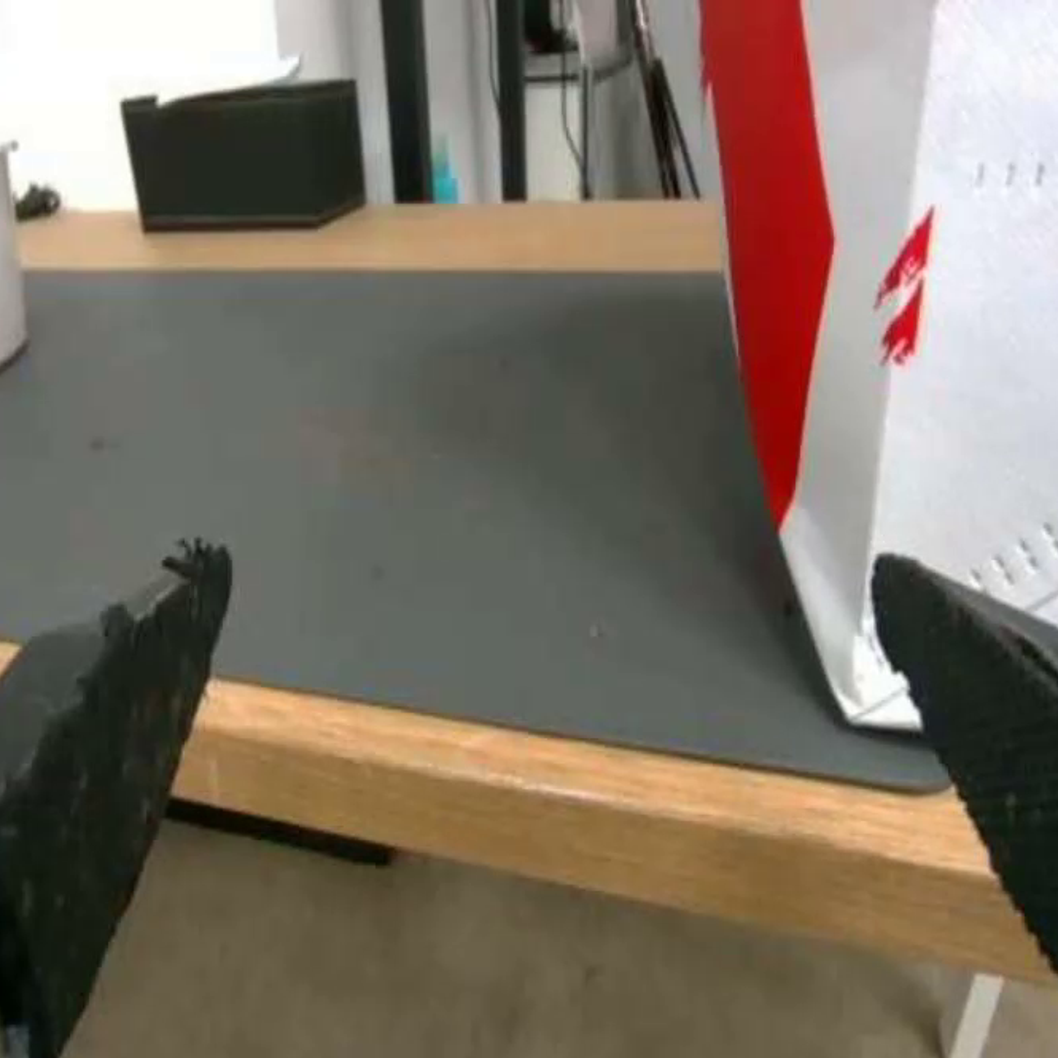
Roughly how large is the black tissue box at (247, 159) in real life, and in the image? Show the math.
Physical span ~ 22.9 cm
Opposite edges: (133, 170), (359, 150)
Span in the image = sqrt((359 - 133)**2 + (170 - 150)**2) = 227 px
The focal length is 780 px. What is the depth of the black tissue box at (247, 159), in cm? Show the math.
Depth = focal length * physical span / span in the image = 780 * 22.9 / 227 = 78.7 cm
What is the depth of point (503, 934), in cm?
114.0
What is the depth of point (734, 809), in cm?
20.5
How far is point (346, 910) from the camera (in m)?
1.196
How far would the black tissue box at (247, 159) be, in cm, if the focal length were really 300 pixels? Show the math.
Depth = focal length * physical span / span in the image = 300 * 22.9 / 227 = 30.3 cm
